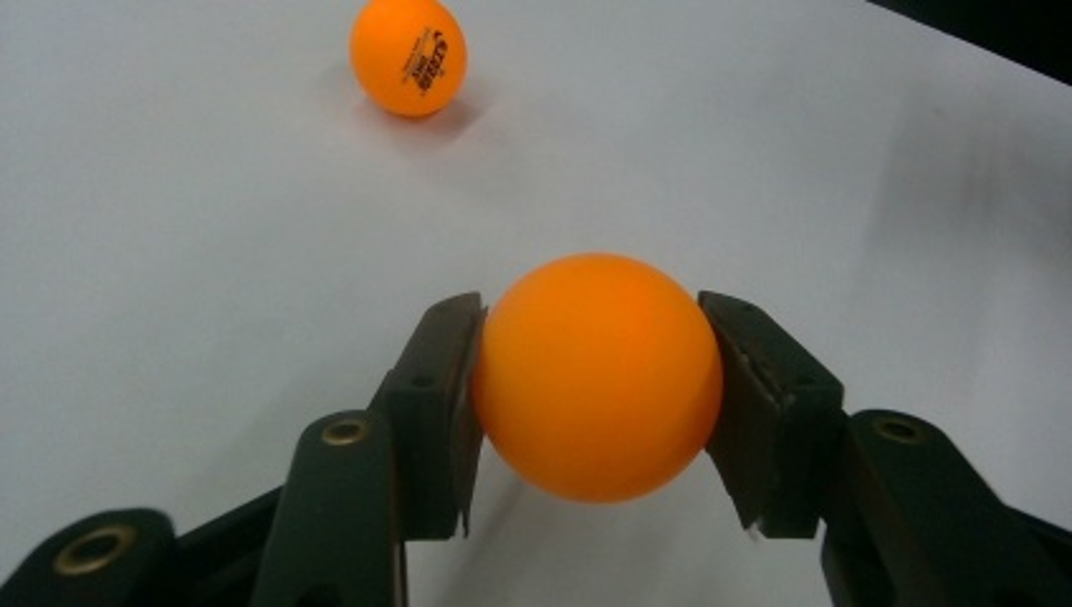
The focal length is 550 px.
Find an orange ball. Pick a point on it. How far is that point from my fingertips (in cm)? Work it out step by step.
Where the fingertips would meet: pixel (583, 340), depth ≈ 11.4 cm
Orange ball: pixel (408, 41), depth ≈ 17.4 cm
Ahead = object depth - fingertip depth = 17.4 - 11.4 = 6.0 cm
Right of the fingertips ≈ -5.0 cm
Down from the fingertips ≈ -9.1 cm
Distance = sqrt(ahead^2 + right^2 + down^2) = sqrt(6.0^2 + (-5.0)^2 + (-9.1)^2) = 12.0 cm
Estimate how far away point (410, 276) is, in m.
0.17
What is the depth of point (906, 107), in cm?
25.9
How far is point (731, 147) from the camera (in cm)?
22.3
